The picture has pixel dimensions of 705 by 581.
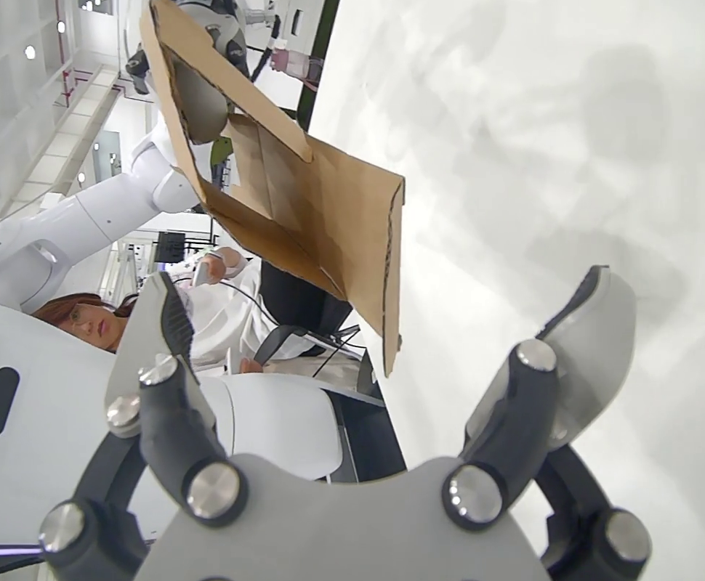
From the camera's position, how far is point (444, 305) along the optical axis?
0.339 m

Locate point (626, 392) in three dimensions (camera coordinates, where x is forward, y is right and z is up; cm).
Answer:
(18.8, 15.3, -5.8)

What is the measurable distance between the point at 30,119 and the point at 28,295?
703.0 cm

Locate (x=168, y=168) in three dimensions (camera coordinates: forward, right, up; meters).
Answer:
(0.511, -0.284, 0.187)

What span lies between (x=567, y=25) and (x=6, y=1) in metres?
7.445

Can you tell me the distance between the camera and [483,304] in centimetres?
28.8

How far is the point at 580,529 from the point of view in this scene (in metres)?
0.071

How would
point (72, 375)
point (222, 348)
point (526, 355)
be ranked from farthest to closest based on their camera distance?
point (222, 348) → point (72, 375) → point (526, 355)

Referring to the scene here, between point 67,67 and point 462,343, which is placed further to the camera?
point 67,67

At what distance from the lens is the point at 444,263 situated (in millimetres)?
334

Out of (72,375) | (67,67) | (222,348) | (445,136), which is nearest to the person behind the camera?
(445,136)

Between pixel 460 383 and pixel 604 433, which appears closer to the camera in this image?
pixel 604 433

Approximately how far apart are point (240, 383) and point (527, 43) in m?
0.559

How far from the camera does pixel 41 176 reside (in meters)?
5.148

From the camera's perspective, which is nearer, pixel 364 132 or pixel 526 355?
pixel 526 355

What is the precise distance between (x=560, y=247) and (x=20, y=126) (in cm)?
739.5

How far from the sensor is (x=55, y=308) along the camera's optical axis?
0.873 m

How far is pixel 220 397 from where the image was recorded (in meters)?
0.517

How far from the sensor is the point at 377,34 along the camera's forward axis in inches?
16.61

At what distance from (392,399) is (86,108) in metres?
7.637

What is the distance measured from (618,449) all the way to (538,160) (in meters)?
0.187

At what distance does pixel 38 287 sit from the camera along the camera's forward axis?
0.495 meters

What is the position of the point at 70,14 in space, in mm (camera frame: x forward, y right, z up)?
(5035, -4814, 4608)
